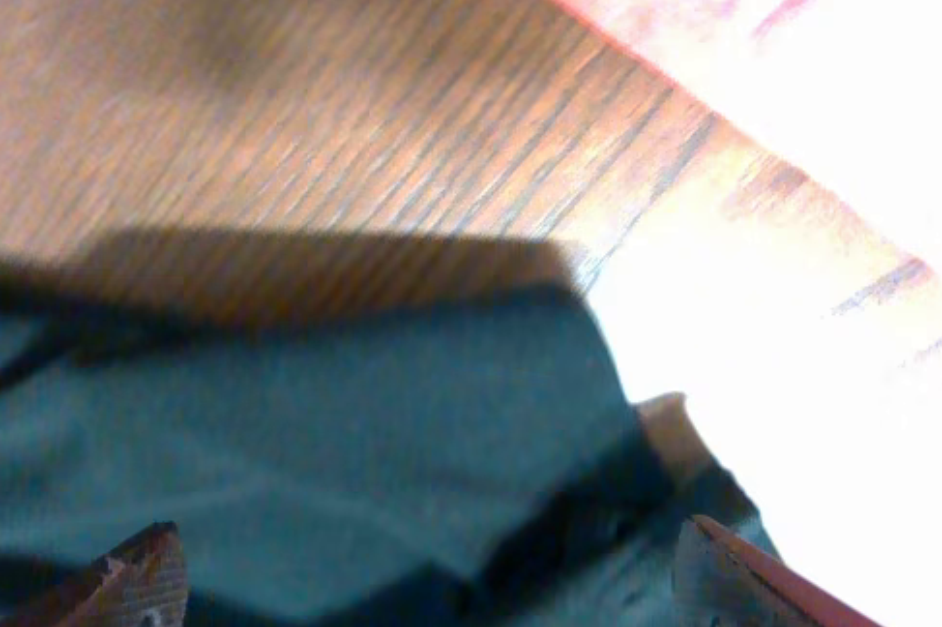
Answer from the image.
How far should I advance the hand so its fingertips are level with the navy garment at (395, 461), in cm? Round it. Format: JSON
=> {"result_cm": 7}
